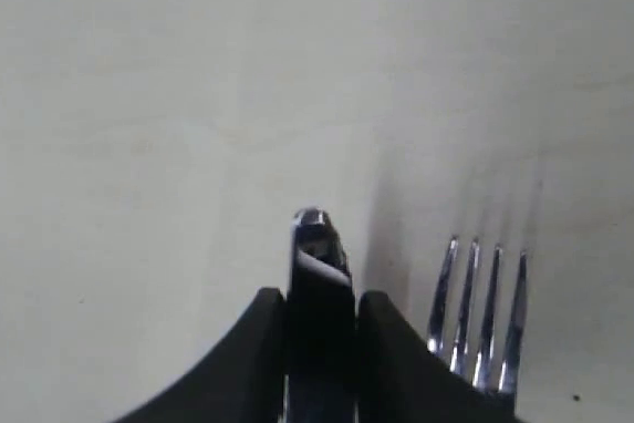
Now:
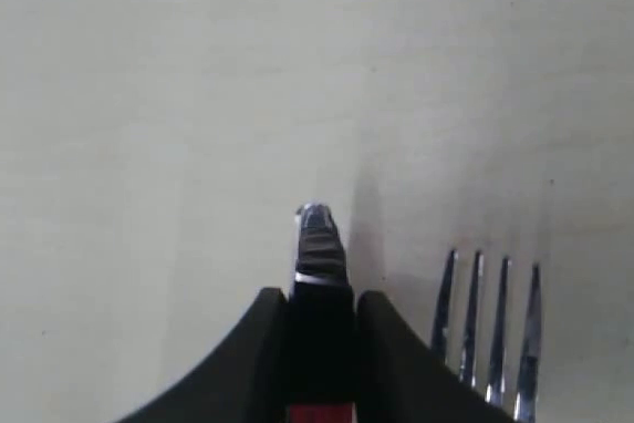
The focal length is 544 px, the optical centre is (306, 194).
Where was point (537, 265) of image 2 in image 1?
[524, 257]
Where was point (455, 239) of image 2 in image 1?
[455, 232]
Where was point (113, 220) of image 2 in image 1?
[154, 204]
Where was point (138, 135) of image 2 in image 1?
[179, 129]
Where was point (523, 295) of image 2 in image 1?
[512, 281]
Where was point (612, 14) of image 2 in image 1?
[599, 43]
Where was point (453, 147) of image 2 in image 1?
[457, 152]
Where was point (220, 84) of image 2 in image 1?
[254, 88]
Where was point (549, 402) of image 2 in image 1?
[530, 374]
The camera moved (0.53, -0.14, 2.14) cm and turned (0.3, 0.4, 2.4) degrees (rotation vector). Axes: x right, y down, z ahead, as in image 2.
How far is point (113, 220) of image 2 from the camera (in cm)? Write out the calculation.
In image 1: (154, 204)
Lens distortion: small
With the camera's turn undone = (154, 204) rotated by (-0.3, -0.4, -2.4) degrees = (150, 213)
Shift in x = 150 − 113 = 37 px
Pixels from centre = 150 − 306 = -156 px
Depth = (focal length × move right − pixels from centre × move ahead) ÷ shift = (544 × 0.53 − (-156) × 2.14) ÷ 37 = (288.32 − (-333.84)) ÷ 37 = 622.16 ÷ 37 = 16.8 cm
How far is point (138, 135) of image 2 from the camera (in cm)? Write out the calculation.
In image 1: (179, 129)
Lens distortion: small
With the camera's turn undone = (179, 129) rotated by (-0.3, -0.4, -2.4) degrees = (173, 137)
Shift in x = 173 − 138 = 35 px
Pixels from centre = 173 − 306 = -133 px
Depth = (focal length × move right − pixels from centre × move ahead) ÷ shift = (544 × 0.53 − (-133) × 2.14) ÷ 35 = (288.32 − (-284.62)) ÷ 35 = 572.94 ÷ 35 = 16.4 cm
